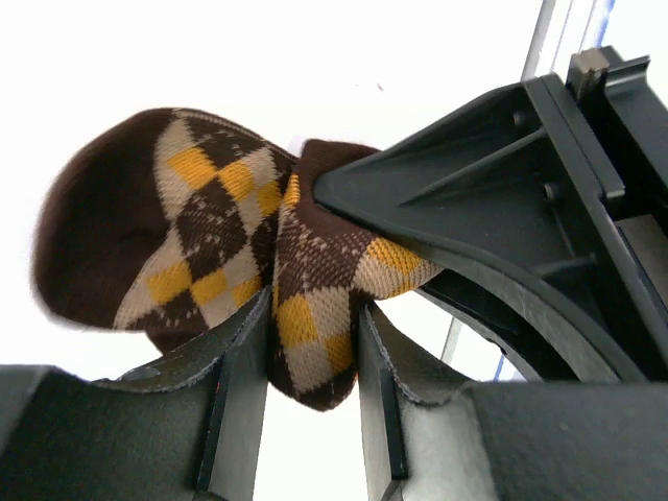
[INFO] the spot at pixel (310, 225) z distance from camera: 5.4 in
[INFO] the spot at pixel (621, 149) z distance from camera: 4.1 in
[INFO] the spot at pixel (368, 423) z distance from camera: 3.7 in
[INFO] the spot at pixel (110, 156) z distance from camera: 4.8 in
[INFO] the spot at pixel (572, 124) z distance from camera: 4.3 in
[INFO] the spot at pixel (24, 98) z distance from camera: 4.5 in
